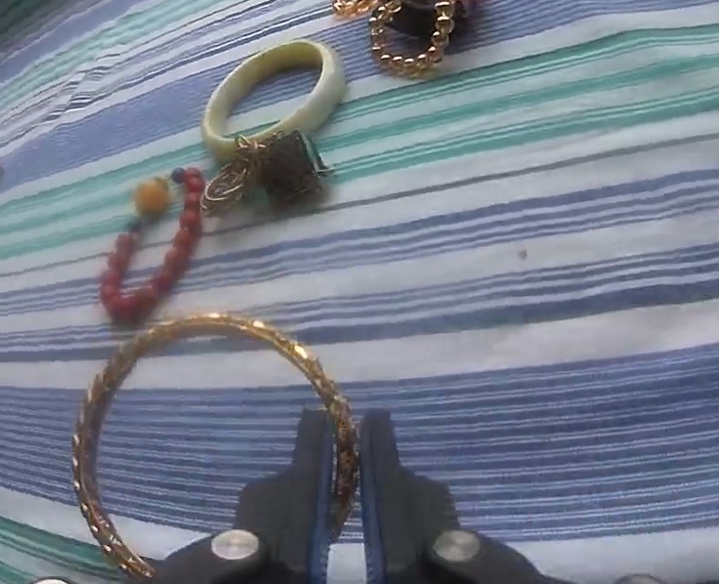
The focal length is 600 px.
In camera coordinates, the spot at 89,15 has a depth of 0.518 metres.
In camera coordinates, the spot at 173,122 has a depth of 0.315 metres.
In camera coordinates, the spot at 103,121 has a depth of 0.360 metres.
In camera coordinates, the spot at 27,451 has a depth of 0.228 metres.
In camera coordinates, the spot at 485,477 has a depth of 0.151 metres.
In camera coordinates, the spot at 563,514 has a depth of 0.137 metres.
